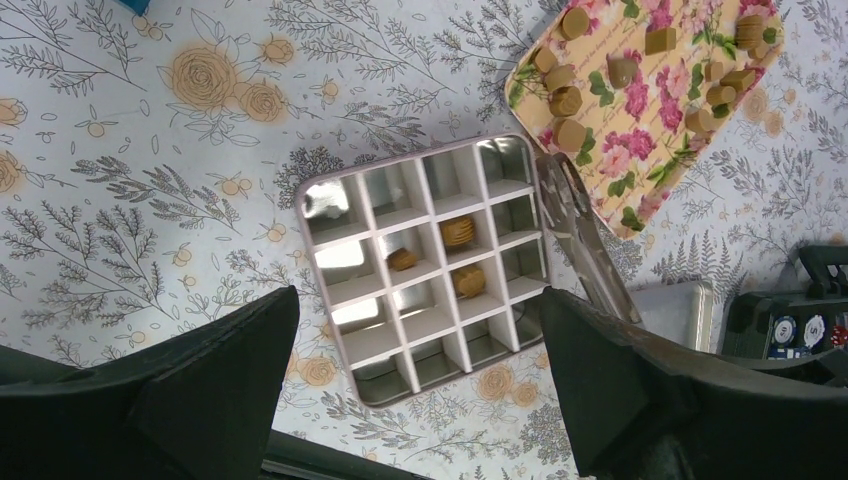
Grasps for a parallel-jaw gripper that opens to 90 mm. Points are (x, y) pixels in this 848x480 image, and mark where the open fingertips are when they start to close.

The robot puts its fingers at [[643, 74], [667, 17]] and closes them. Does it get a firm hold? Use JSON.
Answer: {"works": true}

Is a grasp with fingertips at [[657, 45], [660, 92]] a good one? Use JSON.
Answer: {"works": false, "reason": "finger_hits_object"}

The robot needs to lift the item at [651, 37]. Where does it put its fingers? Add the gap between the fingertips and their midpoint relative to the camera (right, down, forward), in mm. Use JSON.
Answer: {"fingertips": [[651, 18], [657, 66]], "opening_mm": 45, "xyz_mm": [223, -197, 416]}

